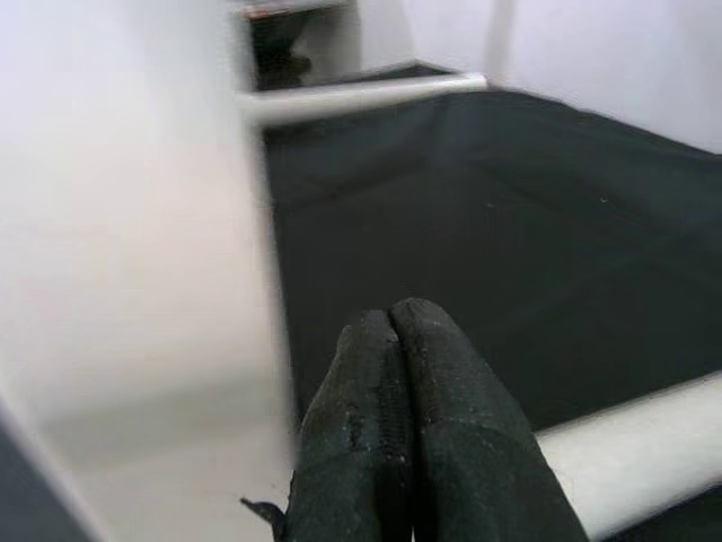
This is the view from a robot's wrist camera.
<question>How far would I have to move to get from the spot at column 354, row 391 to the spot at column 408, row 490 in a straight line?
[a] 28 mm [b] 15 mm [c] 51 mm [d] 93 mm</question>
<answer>[b]</answer>
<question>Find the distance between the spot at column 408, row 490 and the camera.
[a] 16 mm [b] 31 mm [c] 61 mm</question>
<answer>[c]</answer>
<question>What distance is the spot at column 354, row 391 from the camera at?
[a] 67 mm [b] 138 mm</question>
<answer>[a]</answer>
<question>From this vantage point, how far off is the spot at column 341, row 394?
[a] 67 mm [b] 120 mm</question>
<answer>[a]</answer>
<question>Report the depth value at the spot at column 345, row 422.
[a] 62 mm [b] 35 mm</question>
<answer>[a]</answer>
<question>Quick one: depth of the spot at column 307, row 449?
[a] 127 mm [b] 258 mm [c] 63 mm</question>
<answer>[c]</answer>
